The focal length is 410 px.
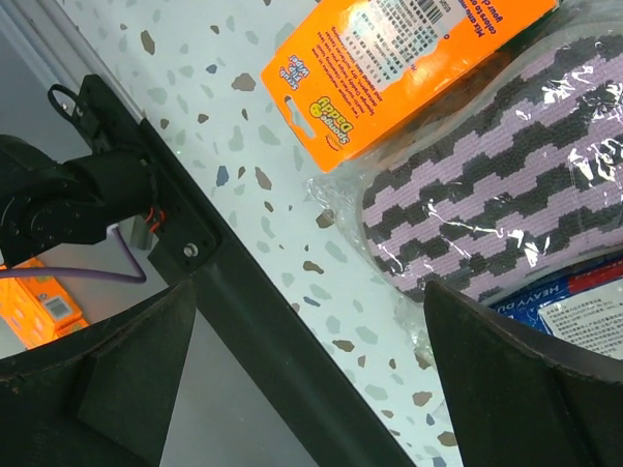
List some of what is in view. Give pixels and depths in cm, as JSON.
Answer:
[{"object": "pack", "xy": [408, 50], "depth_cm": 18.4}]

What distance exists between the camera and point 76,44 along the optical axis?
1.251ft

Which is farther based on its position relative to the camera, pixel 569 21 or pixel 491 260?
pixel 491 260

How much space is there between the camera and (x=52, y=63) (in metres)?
0.41

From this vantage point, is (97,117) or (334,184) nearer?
(334,184)

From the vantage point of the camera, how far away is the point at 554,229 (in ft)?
0.57

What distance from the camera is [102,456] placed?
83 mm

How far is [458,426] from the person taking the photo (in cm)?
11.2

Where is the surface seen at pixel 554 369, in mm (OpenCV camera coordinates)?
(42, 24, 70)

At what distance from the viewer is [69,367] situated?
0.239 feet

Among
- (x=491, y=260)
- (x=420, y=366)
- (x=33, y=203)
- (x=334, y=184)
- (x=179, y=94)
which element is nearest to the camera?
(x=491, y=260)

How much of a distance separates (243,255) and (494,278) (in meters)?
0.23

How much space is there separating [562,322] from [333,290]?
0.18 m

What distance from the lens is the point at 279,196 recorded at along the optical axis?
0.32 meters

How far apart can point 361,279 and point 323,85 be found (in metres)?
0.15

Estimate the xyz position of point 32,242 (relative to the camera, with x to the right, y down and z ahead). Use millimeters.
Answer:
(-198, 7, 286)

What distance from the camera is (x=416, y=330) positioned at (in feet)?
0.78

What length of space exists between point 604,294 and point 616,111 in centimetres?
7.3
